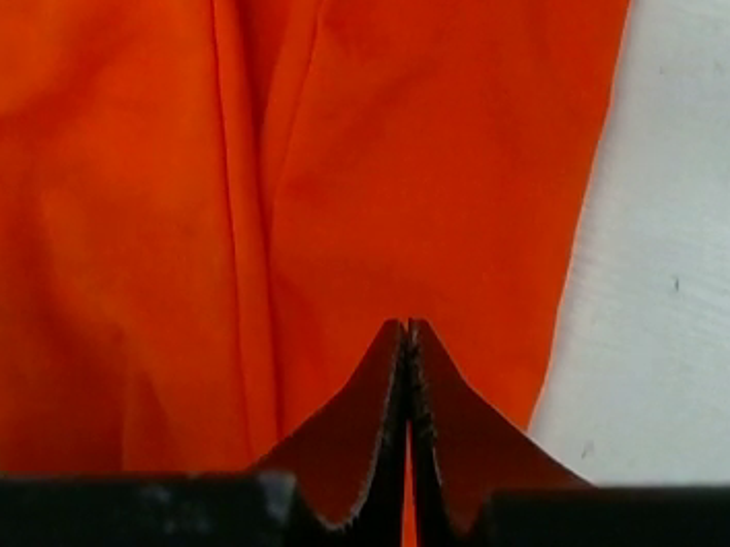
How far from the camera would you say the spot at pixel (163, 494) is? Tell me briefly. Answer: The depth of the spot at pixel (163, 494) is 0.035 m.
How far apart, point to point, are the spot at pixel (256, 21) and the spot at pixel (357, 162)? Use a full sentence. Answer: The segment joining the spot at pixel (256, 21) and the spot at pixel (357, 162) has a length of 0.054 m.
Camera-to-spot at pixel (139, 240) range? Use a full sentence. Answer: The spot at pixel (139, 240) is at a depth of 0.283 m.
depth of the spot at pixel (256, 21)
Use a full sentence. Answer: The distance between the lens and the spot at pixel (256, 21) is 0.250 m.
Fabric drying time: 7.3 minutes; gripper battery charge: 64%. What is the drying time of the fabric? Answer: The fabric's drying time is 7.3 minutes.
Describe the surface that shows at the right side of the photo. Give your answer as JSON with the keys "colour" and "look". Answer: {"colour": "white or pale grey", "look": "flat, with a few small dark marks"}
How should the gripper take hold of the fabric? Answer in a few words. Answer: Pinch a raised fold gently.
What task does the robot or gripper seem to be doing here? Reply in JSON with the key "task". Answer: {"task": "handling a piece of cloth, perhaps to pick it up or fold it"}
